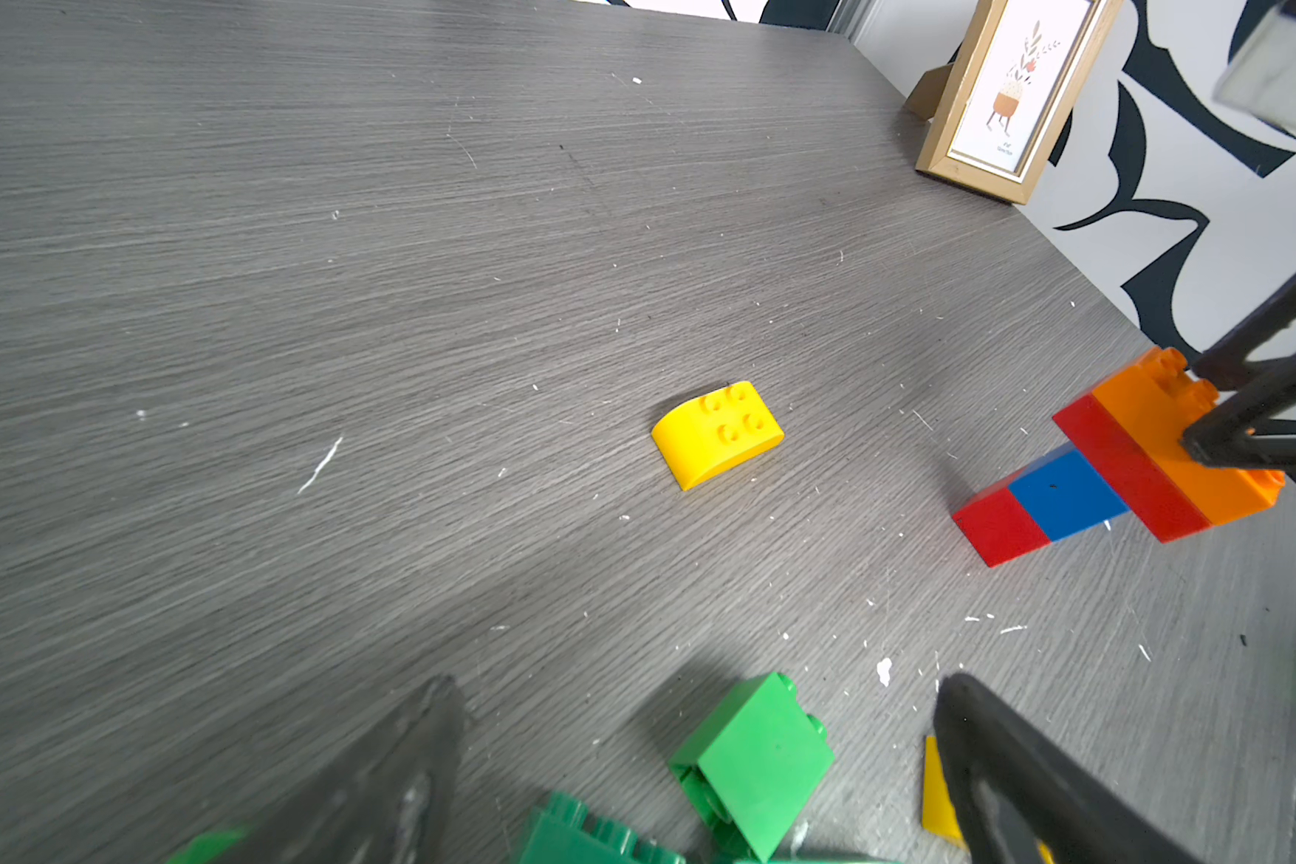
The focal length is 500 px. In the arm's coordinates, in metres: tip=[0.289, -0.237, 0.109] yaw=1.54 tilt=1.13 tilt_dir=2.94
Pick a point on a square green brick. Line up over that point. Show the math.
Square green brick: at (760, 759)
Where the gripper would land: (593, 752)
Gap right in the image ≈ 0.046 m
Gap up in the image ≈ -0.003 m
Image right, in the arm's axes = (cos(yaw), sin(yaw)) = (cos(1.54), sin(1.54)) = (0.031, 1.000)
Image up, in the arm's axes = (-sin(yaw), cos(yaw)) = (-1.000, 0.031)
Move = gap right · image right + gap up · image up = 0.046 · (0.031, 1.000) + (-0.003) · (-1.000, 0.031) = (0.004, 0.046) m
Target = tip + move = (0.289, -0.237) + (0.004, 0.046) = (0.293, -0.191) m
Length of the move = √(0.004² + 0.046²) = 0.046 m
Already lined up (within 0.02 m)? 0.046 ≥ 0.02, so no
